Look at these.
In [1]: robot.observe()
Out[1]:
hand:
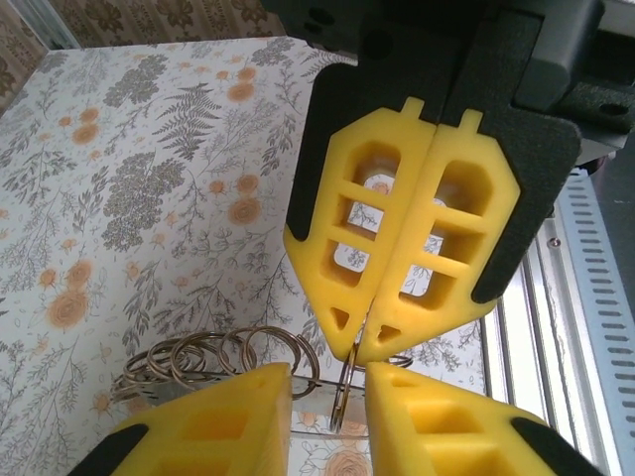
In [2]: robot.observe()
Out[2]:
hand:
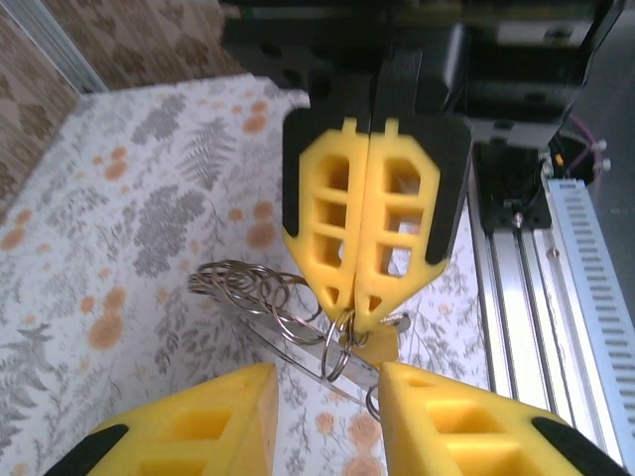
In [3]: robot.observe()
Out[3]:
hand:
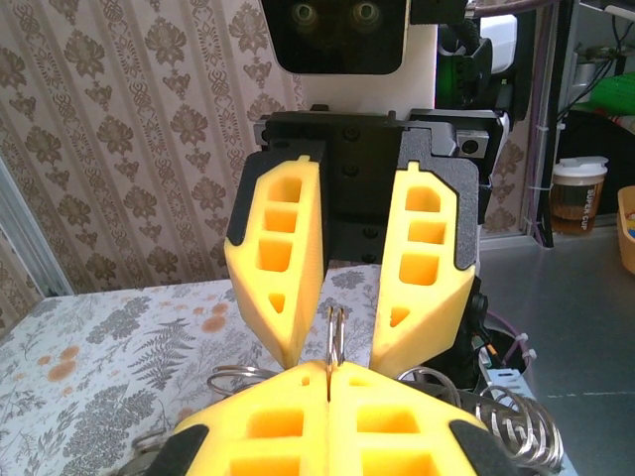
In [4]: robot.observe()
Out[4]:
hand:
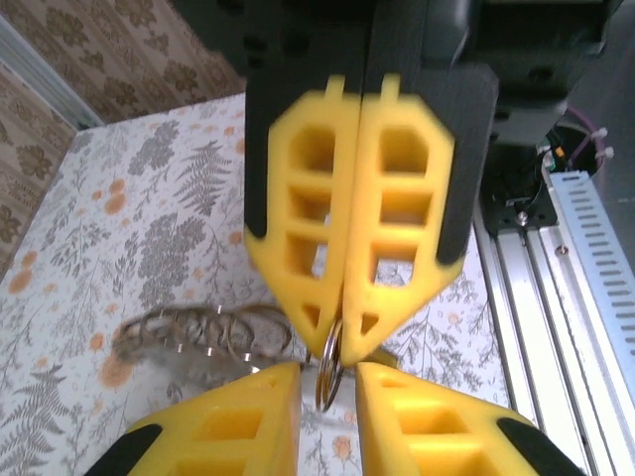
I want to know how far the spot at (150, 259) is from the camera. The spot at (150, 259) has a depth from the camera of 544 mm.
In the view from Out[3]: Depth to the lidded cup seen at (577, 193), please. The lidded cup seen at (577, 193) is at a depth of 697 mm.
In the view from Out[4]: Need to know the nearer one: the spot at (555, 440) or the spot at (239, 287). Looking at the spot at (555, 440) and the spot at (239, 287), what sits nearer the lens is the spot at (555, 440).
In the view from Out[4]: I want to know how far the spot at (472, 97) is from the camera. Measured from the camera, the spot at (472, 97) is 75 mm away.
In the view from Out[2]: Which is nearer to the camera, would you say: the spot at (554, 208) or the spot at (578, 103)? Of the spot at (554, 208) and the spot at (578, 103), the shallower in depth is the spot at (554, 208).
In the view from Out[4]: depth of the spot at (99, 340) From the lens, the spot at (99, 340) is about 494 mm away.
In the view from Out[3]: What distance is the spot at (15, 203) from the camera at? The camera sees the spot at (15, 203) at a depth of 759 mm.
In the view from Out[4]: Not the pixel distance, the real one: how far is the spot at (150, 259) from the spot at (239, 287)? In the real scene, the spot at (150, 259) and the spot at (239, 287) are separated by 158 mm, point to point.
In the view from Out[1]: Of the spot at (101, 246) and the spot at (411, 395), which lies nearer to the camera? Measured from the camera, the closer of the spot at (101, 246) and the spot at (411, 395) is the spot at (411, 395).
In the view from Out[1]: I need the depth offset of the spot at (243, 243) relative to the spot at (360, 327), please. Measured from the camera, the spot at (243, 243) sits behind the spot at (360, 327) by 336 mm.
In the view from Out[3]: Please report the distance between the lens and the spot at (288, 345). The depth of the spot at (288, 345) is 101 mm.
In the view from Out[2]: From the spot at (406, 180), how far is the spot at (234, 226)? The distance separating the spot at (406, 180) and the spot at (234, 226) is roughly 422 mm.
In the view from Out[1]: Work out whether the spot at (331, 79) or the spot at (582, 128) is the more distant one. Seen from the camera, of the spot at (331, 79) and the spot at (582, 128) the further one is the spot at (582, 128).
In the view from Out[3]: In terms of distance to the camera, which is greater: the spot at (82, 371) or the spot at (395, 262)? Given the spot at (82, 371) and the spot at (395, 262), the farther one from the lens is the spot at (82, 371).
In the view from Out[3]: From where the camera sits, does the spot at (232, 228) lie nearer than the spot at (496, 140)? Yes.
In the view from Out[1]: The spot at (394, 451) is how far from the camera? The z-distance from the camera to the spot at (394, 451) is 61 mm.
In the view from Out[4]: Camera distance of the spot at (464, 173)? The distance from the camera to the spot at (464, 173) is 78 mm.
